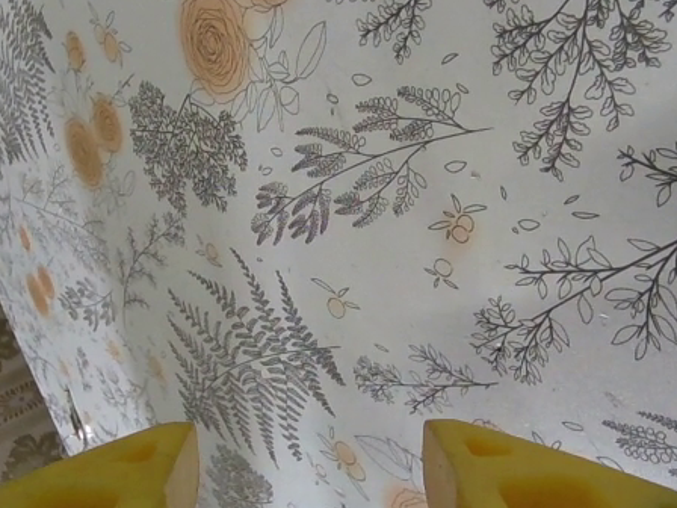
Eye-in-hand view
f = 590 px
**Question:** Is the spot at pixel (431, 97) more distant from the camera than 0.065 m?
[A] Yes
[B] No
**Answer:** [A]

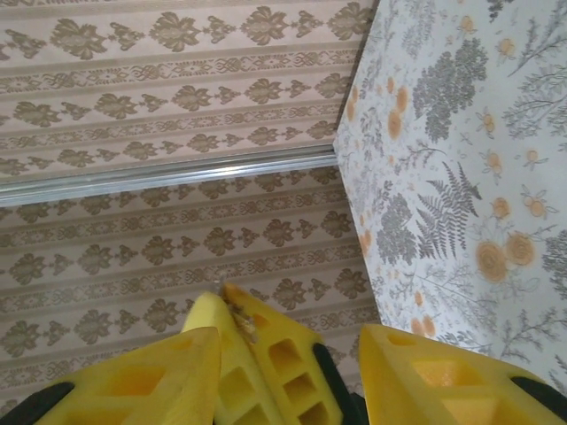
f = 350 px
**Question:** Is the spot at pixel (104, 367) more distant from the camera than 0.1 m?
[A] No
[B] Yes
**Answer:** [A]

